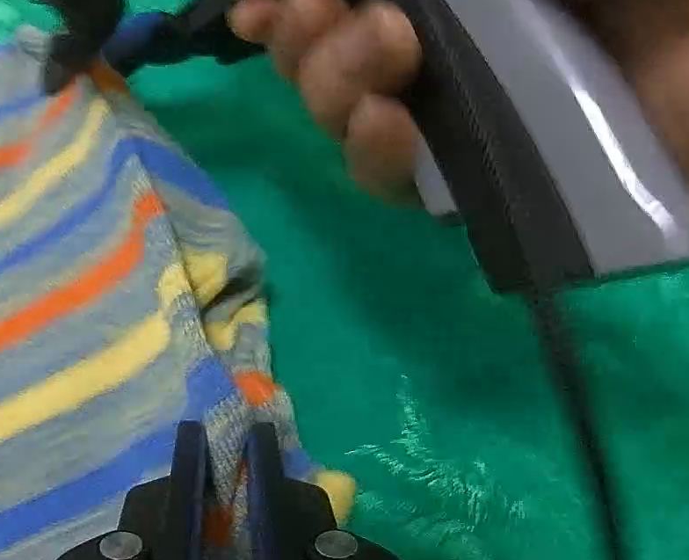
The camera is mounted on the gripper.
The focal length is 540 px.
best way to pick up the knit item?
Pinch a fold of it gently and lift slowly so the knit doesn't snag or stretch.
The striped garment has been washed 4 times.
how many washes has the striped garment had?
4 washes
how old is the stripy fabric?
Can't tell from the photo.
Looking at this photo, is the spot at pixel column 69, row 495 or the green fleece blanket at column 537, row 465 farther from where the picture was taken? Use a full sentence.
Ranking the spot at pixel column 69, row 495 and the green fleece blanket at column 537, row 465 by depth, the farther comes out as the green fleece blanket at column 537, row 465.
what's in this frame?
A black gripper is at a striped knit garment on a fuzzy green surface, while a hand holds a grey and black device with a dark cord or strap hanging from it.
